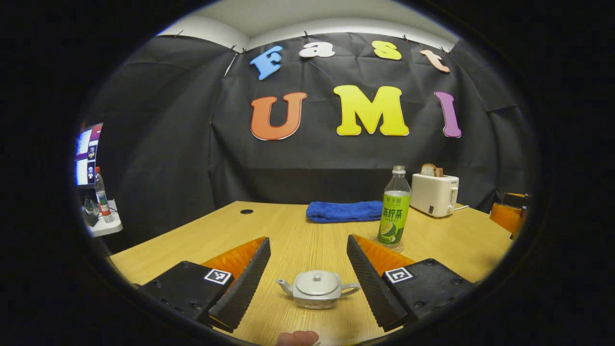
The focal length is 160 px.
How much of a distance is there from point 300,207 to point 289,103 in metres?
0.570

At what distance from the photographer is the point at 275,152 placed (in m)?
0.694

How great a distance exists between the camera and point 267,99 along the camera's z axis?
0.709 m

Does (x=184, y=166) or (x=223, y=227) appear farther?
(x=184, y=166)

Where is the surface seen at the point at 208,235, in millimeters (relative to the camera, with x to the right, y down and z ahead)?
(-281, 188, 335)

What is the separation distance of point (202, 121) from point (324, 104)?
0.674 metres

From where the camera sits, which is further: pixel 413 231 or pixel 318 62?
pixel 318 62

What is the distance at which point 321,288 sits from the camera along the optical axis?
12.3cm

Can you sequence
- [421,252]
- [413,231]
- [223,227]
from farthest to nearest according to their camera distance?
[223,227]
[413,231]
[421,252]

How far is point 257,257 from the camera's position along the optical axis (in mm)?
101

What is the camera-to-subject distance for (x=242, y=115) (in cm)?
72.5

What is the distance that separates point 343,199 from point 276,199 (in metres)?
0.313

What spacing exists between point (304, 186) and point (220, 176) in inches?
18.83

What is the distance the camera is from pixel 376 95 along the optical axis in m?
0.578

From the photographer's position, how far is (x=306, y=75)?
2.189ft

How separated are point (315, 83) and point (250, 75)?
0.460m

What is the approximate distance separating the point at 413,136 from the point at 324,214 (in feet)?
1.824

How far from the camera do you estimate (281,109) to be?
0.694 metres

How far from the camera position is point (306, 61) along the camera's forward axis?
2.172 feet

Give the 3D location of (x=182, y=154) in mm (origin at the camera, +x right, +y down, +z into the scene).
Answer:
(-642, -132, 579)

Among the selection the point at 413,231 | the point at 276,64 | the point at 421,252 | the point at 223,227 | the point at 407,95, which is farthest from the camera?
the point at 276,64

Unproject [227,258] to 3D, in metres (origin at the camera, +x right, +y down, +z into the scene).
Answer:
(-0.062, 0.071, 0.090)

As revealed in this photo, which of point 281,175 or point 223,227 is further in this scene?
point 281,175
